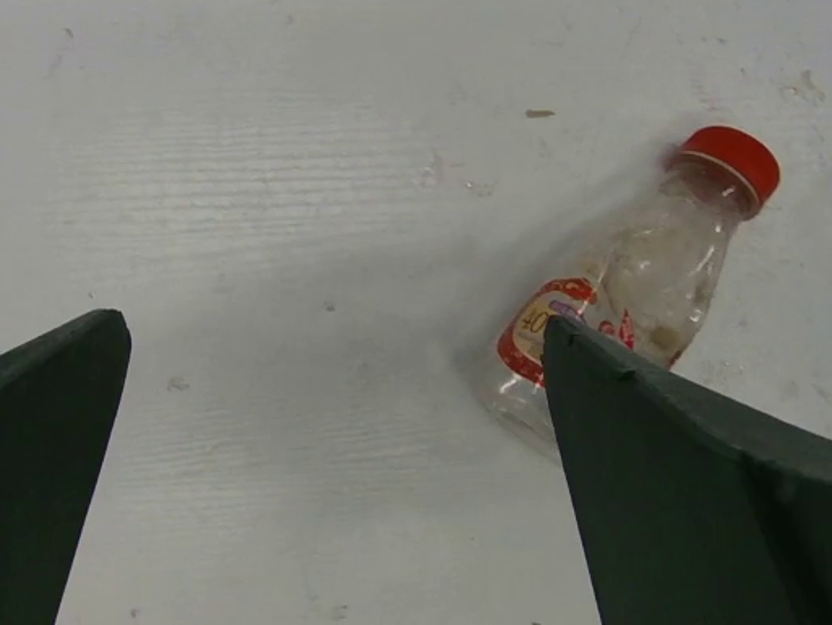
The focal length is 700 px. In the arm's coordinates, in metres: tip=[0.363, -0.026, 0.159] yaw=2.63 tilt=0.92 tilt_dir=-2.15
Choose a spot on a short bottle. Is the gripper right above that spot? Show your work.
Short bottle: at (636, 288)
Going straight down, the gripper lands at: (318, 296)
Error right in the picture ≈ 0.118 m
Error up in the picture ≈ 0.005 m
Picture right, in the arm's axes = (cos(yaw), sin(yaw)) = (cos(2.63), sin(2.63)) = (-0.872, 0.490)
Picture up, in the arm's axes = (-sin(yaw), cos(yaw)) = (-0.490, -0.872)
Move = error right × picture right + error up × picture up = 0.118 × (-0.872, 0.490) + 0.005 × (-0.490, -0.872) = (-0.105, 0.053) m
Target = tip + move = (0.363, -0.026) + (-0.105, 0.053) = (0.258, 0.027) m
Length of the move = √((-0.105)² + 0.053²) = 0.118 m
Lined up (within 0.02 m)? 0.118 ≥ 0.02, so no
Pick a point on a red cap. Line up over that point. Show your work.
Red cap: at (717, 145)
Going straight down, the gripper lands at: (318, 296)
Error right in the picture ≈ 0.159 m
Error up in the picture ≈ 0.062 m
Picture right, in the arm's axes = (cos(yaw), sin(yaw)) = (cos(2.63), sin(2.63)) = (-0.872, 0.490)
Picture up, in the arm's axes = (-sin(yaw), cos(yaw)) = (-0.490, -0.872)
Move = error right × picture right + error up × picture up = 0.159 × (-0.872, 0.490) + 0.062 × (-0.490, -0.872) = (-0.169, 0.024) m
Target = tip + move = (0.363, -0.026) + (-0.169, 0.024) = (0.194, -0.002) m
Length of the move = √((-0.169)² + 0.024²) = 0.171 m
Lined up before the move (within 0.02 m)? 0.171 ≥ 0.02, so no
